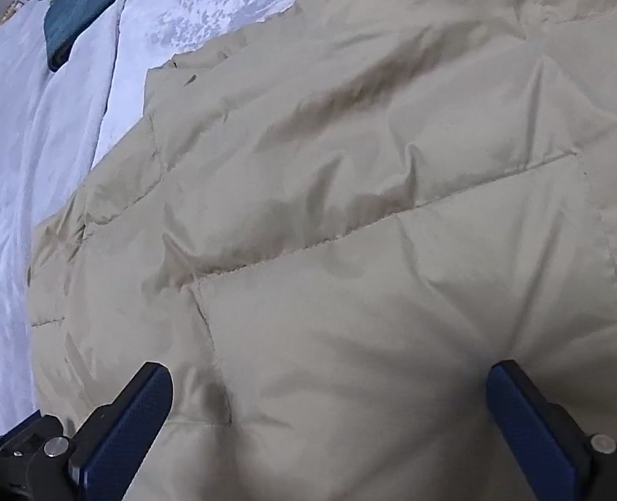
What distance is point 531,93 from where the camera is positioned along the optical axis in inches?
3.80

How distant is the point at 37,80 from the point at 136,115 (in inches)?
14.05

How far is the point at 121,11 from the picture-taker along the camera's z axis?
389mm

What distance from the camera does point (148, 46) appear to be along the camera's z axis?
1.089 ft

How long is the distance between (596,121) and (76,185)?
39.1cm

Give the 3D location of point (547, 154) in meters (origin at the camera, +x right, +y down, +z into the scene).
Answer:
(0.072, -0.030, 0.093)

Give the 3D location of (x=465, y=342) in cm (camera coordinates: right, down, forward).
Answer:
(4.5, 2.6, 9.8)

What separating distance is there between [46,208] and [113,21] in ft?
0.877

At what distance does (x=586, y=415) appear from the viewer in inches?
3.12

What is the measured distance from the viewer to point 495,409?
0.282 feet

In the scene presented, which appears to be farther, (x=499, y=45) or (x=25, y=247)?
(x=25, y=247)

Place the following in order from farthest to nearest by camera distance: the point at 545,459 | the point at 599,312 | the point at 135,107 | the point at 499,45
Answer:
the point at 135,107, the point at 499,45, the point at 599,312, the point at 545,459

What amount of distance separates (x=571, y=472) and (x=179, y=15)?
440 mm

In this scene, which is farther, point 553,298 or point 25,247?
point 25,247

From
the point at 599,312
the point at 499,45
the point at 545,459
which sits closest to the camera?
the point at 545,459

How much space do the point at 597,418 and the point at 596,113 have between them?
0.095 metres

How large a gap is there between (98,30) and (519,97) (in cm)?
53.4

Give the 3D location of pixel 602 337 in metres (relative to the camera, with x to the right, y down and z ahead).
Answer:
(0.084, 0.025, 0.081)

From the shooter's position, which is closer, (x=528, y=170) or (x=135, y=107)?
(x=528, y=170)

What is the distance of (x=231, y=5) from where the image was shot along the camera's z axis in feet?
0.925

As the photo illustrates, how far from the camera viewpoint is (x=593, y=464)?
0.047 metres

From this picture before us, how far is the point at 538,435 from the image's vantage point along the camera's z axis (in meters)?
0.063

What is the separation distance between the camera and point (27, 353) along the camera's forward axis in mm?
315
